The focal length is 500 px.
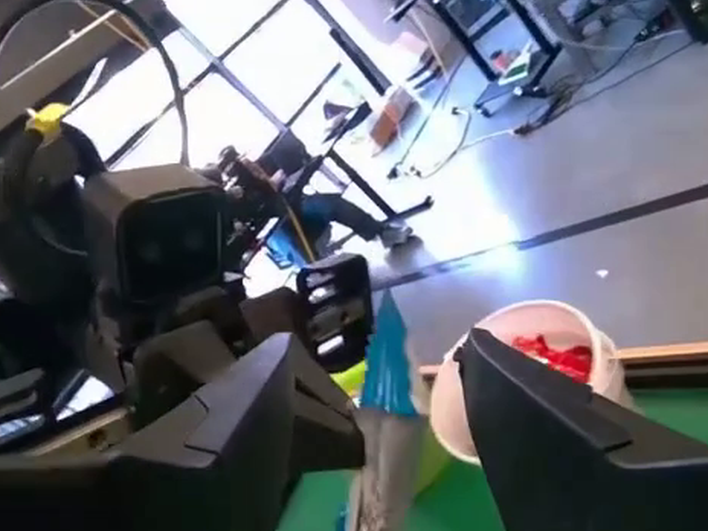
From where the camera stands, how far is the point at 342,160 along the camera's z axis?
11.321 ft

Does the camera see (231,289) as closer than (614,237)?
Yes

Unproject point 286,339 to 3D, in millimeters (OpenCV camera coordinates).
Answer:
(-14, 15, 99)

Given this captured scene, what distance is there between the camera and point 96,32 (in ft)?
10.642

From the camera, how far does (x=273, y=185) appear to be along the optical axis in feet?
9.341

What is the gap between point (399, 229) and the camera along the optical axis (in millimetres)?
3331

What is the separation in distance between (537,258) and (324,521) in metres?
1.781

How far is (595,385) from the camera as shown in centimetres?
32.6

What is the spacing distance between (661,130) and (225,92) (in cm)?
326.4

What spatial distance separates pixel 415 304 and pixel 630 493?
2622 millimetres

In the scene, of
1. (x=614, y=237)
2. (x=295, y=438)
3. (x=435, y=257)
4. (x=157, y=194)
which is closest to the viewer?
(x=295, y=438)

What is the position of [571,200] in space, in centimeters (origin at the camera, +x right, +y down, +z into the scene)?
(97.7, -29.2, 226.4)

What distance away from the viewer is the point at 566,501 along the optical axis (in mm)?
67

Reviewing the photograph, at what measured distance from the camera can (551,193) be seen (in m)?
2.442

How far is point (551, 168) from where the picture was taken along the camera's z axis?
2588 millimetres

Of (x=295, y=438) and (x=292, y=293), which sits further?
(x=292, y=293)

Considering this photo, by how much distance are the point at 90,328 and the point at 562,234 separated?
217.9 cm

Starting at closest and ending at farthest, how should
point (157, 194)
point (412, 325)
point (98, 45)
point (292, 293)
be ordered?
1. point (157, 194)
2. point (292, 293)
3. point (412, 325)
4. point (98, 45)

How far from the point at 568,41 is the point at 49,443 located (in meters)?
3.449

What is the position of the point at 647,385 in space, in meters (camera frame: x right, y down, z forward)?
(0.247, 0.101, 0.423)

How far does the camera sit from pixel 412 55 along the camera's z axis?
476.7 centimetres

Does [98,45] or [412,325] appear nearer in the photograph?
[412,325]

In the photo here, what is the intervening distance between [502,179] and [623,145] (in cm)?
72.7
